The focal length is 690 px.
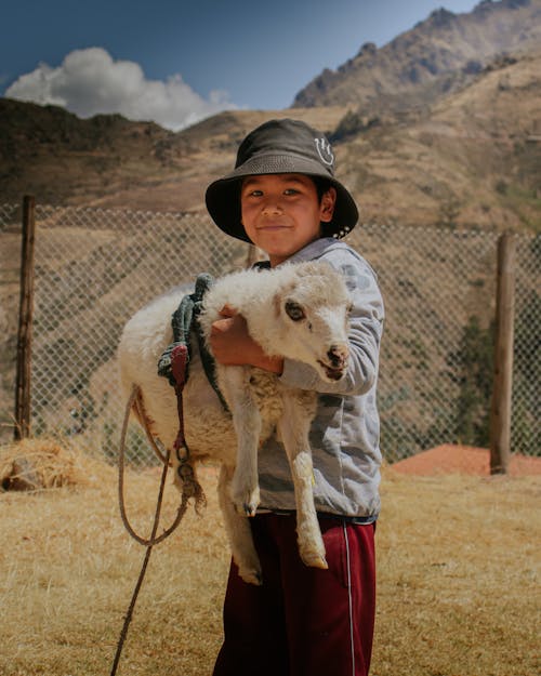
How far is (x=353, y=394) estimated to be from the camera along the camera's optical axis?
159 centimetres

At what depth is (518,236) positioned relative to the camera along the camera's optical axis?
730cm

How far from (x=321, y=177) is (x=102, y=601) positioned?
2.70 meters

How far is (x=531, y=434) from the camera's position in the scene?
362 inches

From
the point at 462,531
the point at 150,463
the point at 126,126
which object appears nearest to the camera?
the point at 462,531

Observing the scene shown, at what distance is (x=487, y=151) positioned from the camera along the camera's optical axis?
35594 mm

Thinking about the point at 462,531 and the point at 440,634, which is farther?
the point at 462,531

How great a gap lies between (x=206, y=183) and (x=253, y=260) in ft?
103

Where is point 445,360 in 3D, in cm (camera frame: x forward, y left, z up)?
(1577, -400, -52)

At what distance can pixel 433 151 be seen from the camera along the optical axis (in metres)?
34.1

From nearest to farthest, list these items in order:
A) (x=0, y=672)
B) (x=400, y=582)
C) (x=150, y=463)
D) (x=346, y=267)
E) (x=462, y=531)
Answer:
(x=346, y=267) < (x=0, y=672) < (x=400, y=582) < (x=462, y=531) < (x=150, y=463)

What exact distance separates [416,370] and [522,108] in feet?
101

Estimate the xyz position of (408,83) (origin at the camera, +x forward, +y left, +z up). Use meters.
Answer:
(73.50, -14.70, 27.09)

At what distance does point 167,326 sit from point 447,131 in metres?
37.7

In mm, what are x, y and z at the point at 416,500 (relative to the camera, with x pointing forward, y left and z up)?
(5883, -1241, -1384)

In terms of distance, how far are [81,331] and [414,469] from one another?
7.54 m

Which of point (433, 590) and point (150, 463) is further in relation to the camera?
point (150, 463)

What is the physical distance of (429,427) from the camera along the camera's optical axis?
12.4m

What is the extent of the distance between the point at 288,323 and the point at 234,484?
0.38 meters

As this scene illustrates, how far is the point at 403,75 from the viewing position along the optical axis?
75.0m

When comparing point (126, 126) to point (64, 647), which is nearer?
point (64, 647)

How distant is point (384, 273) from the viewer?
19.1m

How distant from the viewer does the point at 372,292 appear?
5.82 ft
